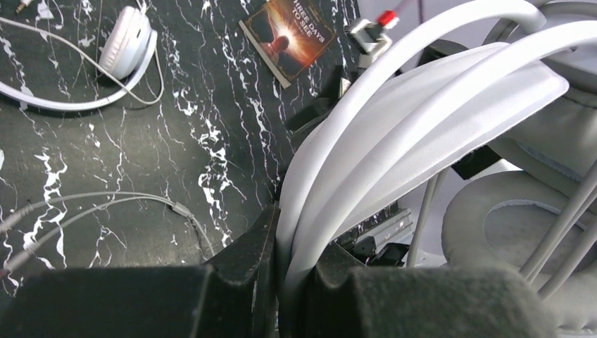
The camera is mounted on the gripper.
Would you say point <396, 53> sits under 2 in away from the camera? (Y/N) N
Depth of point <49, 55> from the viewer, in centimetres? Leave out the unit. 36.1
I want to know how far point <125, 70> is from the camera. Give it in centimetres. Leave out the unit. 36.6
